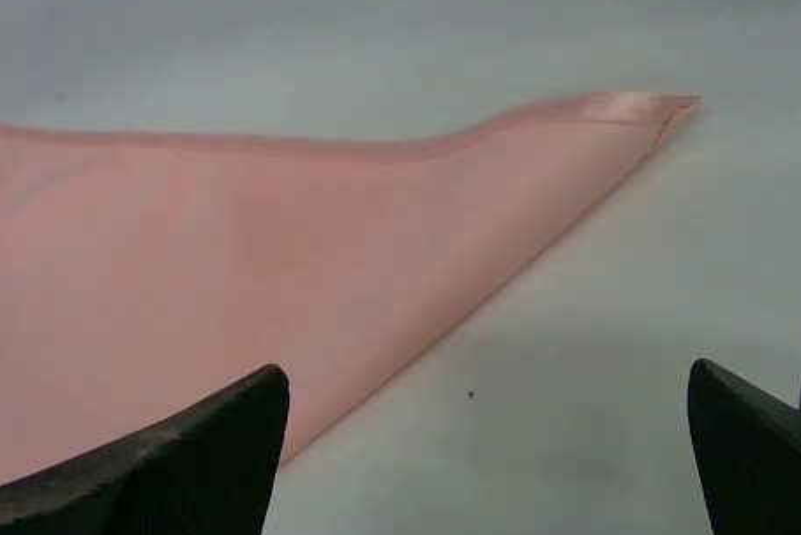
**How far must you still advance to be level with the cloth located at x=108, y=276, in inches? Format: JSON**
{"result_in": 5.4}

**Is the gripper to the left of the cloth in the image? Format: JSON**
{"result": false}

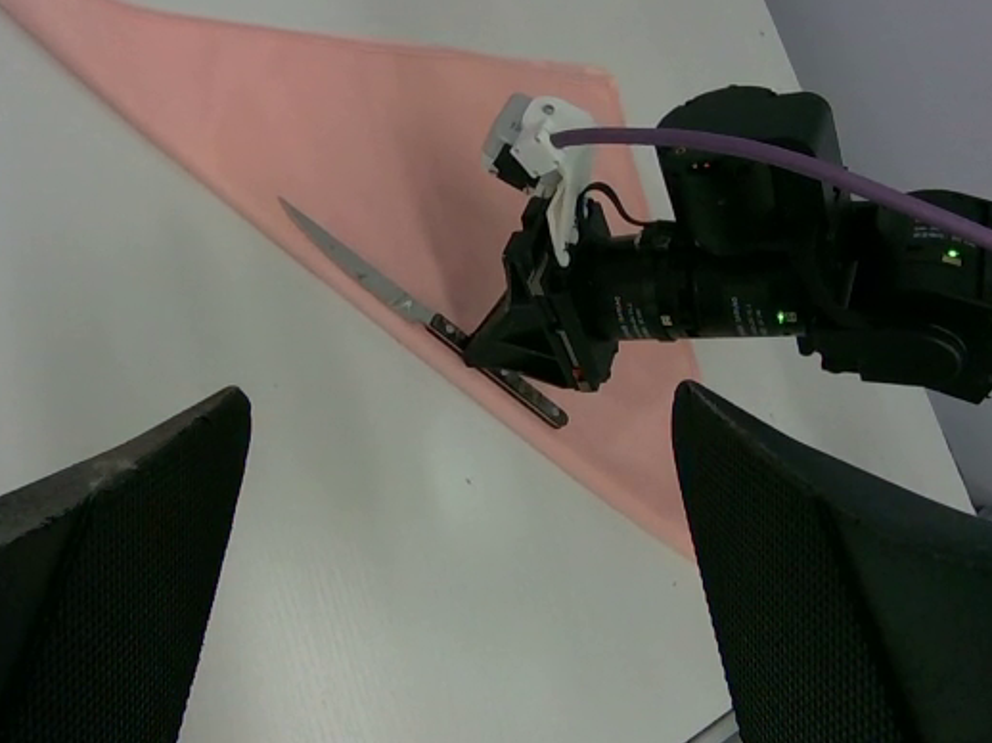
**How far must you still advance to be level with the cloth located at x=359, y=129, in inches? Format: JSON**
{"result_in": 13.2}

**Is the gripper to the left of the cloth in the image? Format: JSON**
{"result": false}

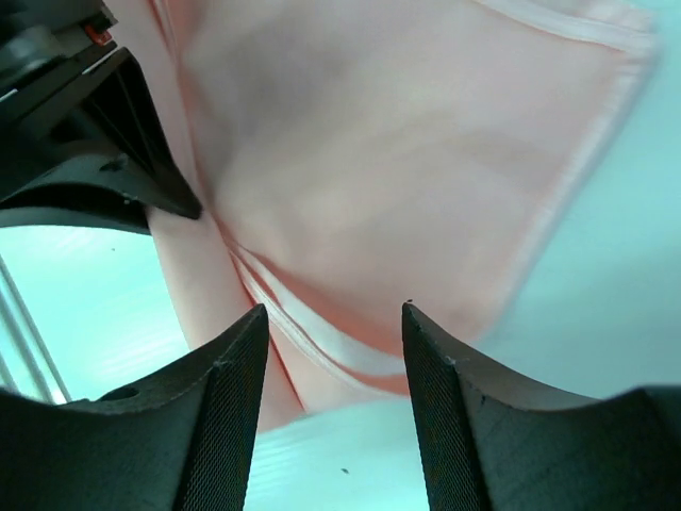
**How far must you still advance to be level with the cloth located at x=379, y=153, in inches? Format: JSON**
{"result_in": 3.1}

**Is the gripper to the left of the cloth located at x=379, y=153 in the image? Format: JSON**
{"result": true}

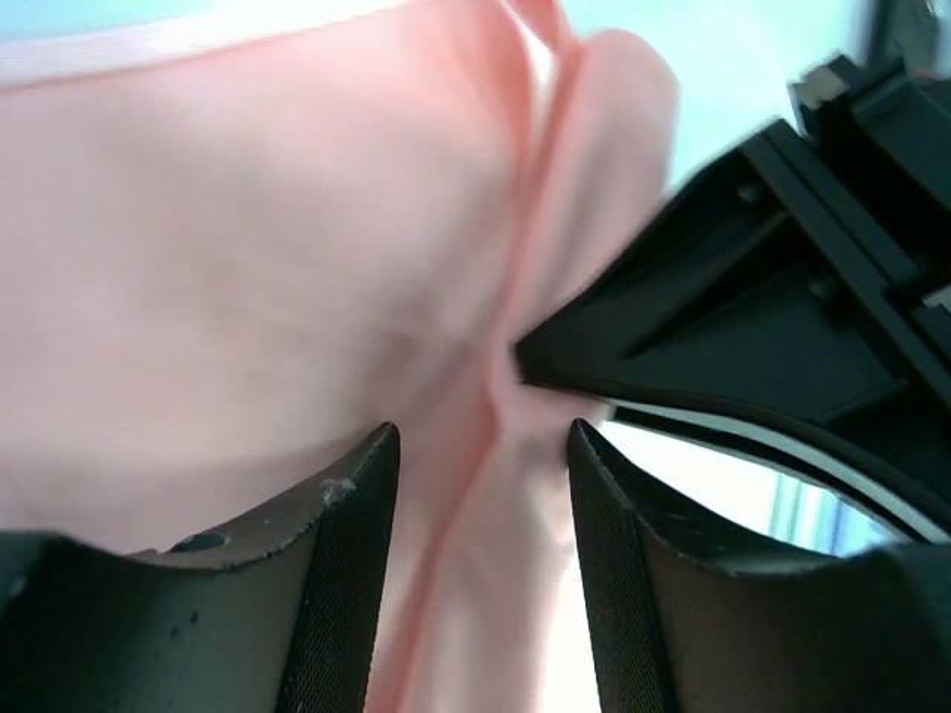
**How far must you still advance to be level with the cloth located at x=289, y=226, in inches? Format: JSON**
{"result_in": 1.1}

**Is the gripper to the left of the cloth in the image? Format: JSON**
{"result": false}

